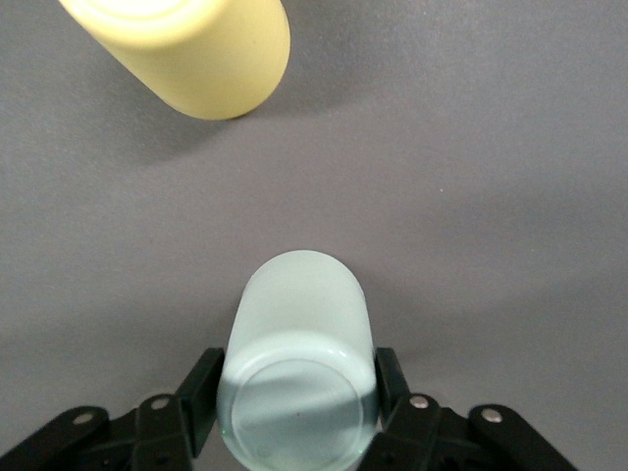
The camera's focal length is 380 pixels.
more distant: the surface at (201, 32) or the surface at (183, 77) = The surface at (183, 77).
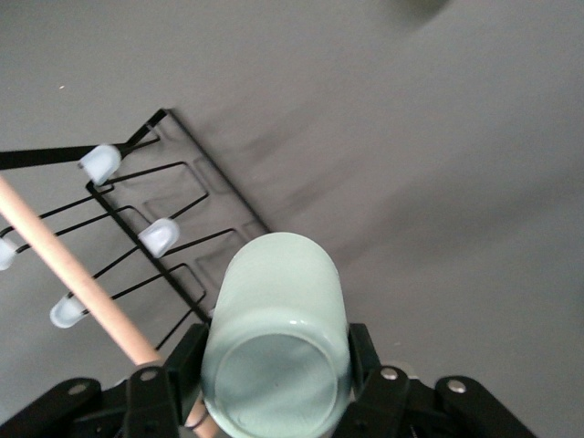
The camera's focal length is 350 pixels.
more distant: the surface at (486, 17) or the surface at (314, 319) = The surface at (486, 17).
